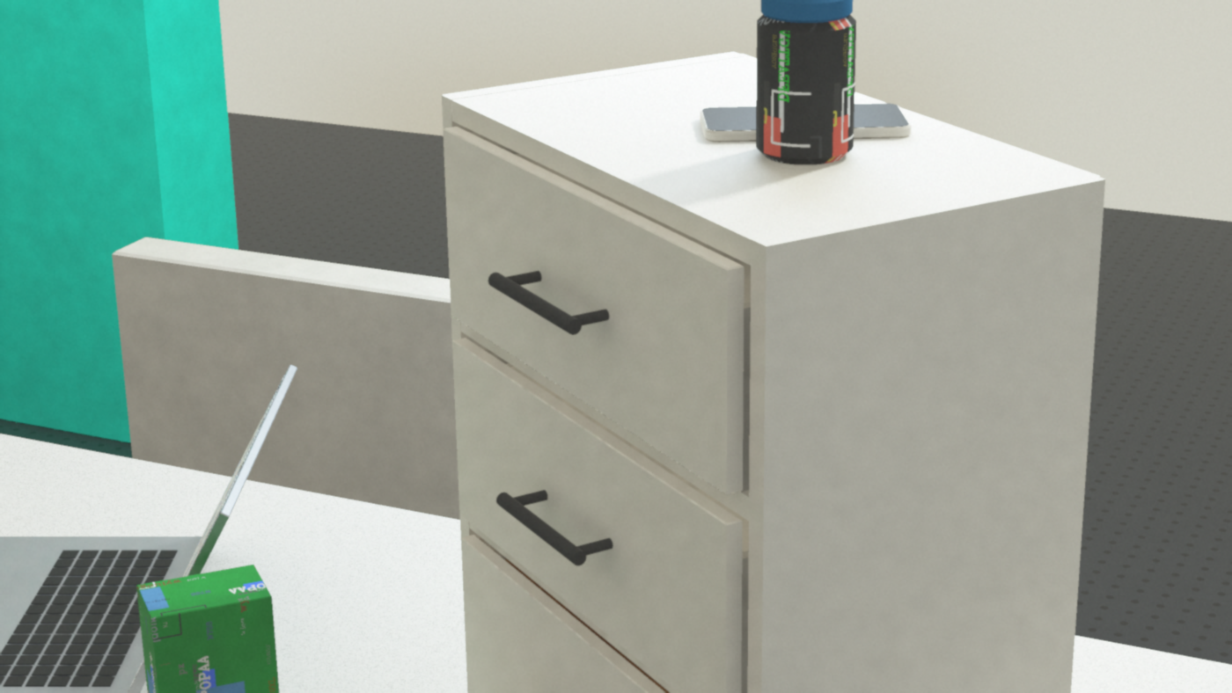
I want to know how far the jar at (805, 81) is from the laptop at (94, 594). Report lengths in cm. 93
Which one is more in the foreground, the laptop at (94, 594) or pixel (45, 83)? laptop at (94, 594)
Distance of the jar at (805, 81) from the lens in cm? 143
camera to pixel (698, 448) distance pls
Report lengths in cm. 138
Please report the distance between the lens and pixel (240, 470). Report lengths in cm. 183
So how far away from us is pixel (691, 653) in this picture in cm? 144
Can you tell me which is farther away, pixel (868, 426) or pixel (494, 665)? pixel (494, 665)
